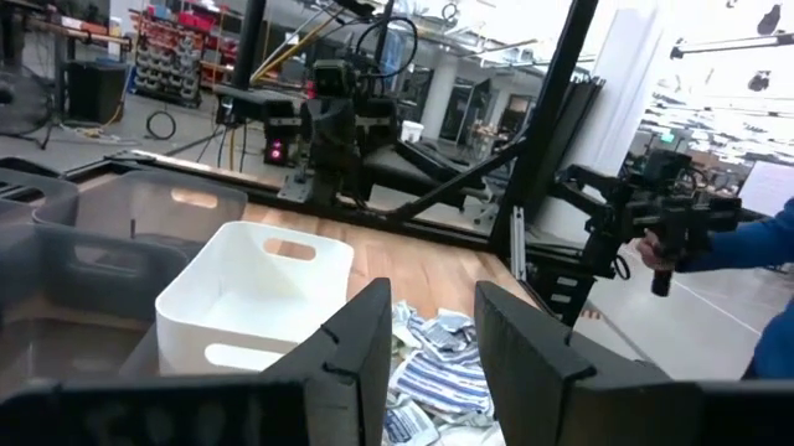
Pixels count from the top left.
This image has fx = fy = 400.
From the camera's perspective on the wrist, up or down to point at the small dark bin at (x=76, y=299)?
down
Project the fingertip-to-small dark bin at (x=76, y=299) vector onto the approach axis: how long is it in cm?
21.9
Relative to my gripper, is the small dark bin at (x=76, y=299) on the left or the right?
left
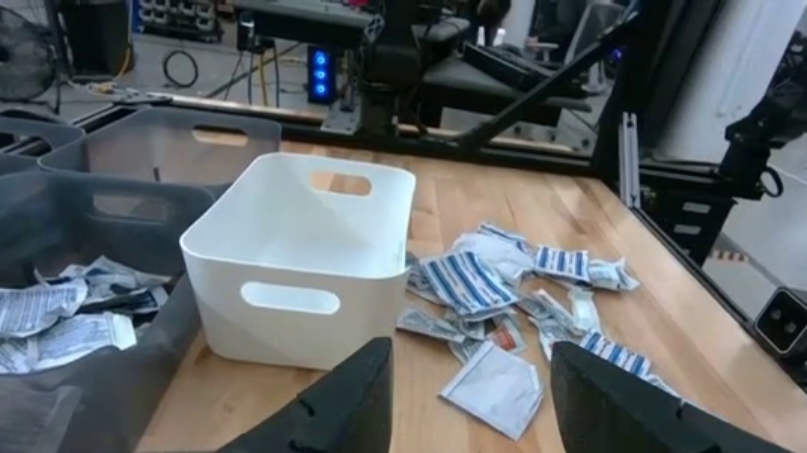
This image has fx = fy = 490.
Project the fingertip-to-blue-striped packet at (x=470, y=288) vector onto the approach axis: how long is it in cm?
29.1
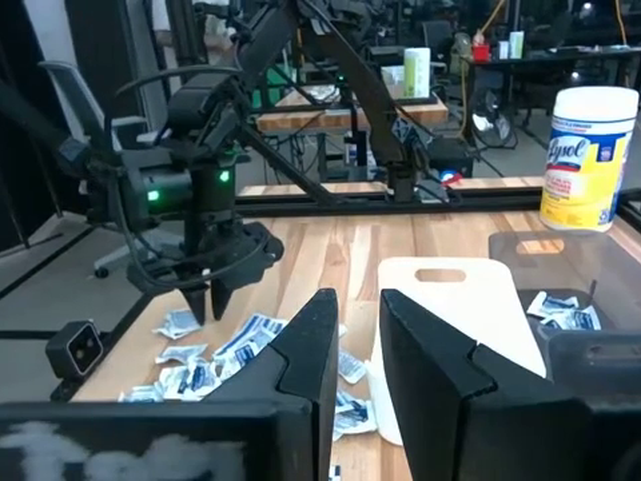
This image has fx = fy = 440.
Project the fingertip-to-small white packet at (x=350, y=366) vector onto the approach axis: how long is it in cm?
27.8
